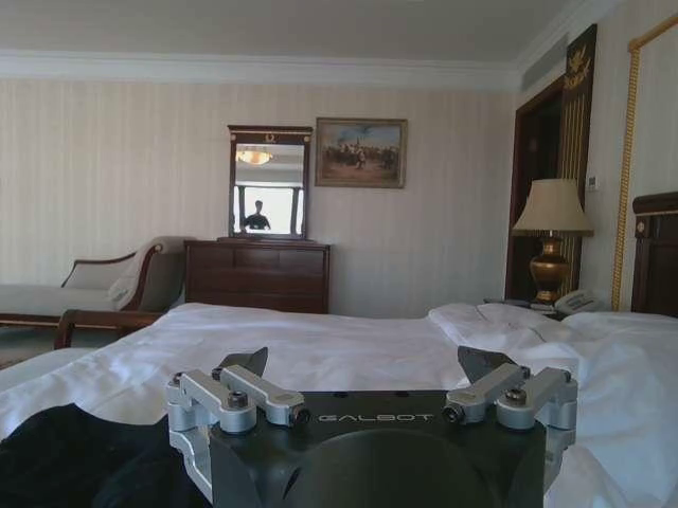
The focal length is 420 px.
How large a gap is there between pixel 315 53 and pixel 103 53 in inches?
73.38

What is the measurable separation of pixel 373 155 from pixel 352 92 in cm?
57.9

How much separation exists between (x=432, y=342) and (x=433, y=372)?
32.5cm

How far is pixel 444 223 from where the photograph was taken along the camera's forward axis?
3.696 meters

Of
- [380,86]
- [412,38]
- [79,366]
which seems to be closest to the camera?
[79,366]

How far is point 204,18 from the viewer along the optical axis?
298.0cm

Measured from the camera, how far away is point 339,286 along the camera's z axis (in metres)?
3.751

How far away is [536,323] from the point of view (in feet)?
4.858

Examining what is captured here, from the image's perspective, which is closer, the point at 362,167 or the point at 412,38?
the point at 412,38

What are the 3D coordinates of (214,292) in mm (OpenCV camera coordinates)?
(-1001, 263, 3283)

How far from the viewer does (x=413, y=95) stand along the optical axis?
11.937 feet

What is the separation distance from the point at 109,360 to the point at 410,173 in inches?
119.84

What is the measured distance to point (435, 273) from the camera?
372.3 cm

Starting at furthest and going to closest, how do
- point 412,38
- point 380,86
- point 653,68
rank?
point 380,86
point 412,38
point 653,68

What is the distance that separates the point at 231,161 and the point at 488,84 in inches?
92.41

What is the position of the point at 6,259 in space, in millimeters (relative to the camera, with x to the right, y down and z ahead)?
(-3086, 5, 3803)

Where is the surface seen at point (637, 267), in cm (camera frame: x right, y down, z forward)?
(135.6, 3.6, 189.6)

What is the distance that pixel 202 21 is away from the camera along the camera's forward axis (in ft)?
9.894

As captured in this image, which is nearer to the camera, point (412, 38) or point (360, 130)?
point (412, 38)

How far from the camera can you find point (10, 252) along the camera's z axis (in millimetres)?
3799

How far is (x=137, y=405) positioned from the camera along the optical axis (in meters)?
0.790

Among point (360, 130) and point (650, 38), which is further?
point (360, 130)

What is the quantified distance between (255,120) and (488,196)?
217.0 cm
